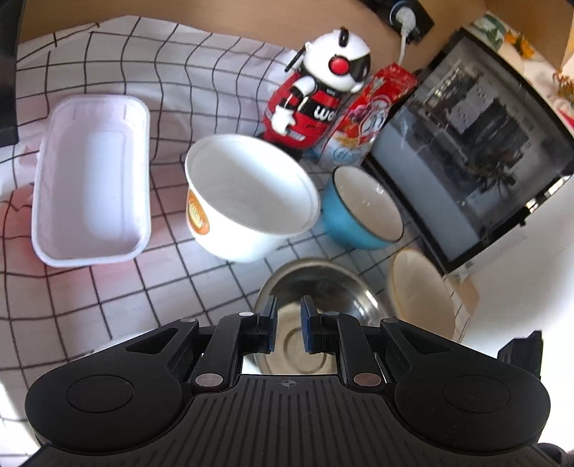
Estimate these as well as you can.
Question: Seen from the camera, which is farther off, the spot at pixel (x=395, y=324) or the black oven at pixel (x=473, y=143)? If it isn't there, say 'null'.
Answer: Farther: the black oven at pixel (x=473, y=143)

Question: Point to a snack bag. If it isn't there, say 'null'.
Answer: (x=369, y=119)

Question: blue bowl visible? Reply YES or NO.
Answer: YES

